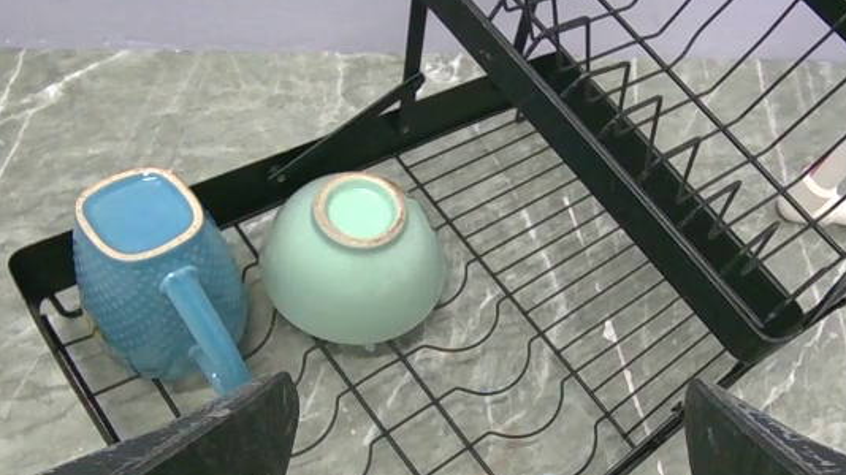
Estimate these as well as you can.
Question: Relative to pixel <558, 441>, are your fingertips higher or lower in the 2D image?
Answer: higher

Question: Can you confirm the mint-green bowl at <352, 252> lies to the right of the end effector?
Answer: no

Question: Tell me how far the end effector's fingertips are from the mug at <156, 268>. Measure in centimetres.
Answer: 23.5 centimetres

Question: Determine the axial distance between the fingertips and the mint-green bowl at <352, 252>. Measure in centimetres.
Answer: 19.6 centimetres

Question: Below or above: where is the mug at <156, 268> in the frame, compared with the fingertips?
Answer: above

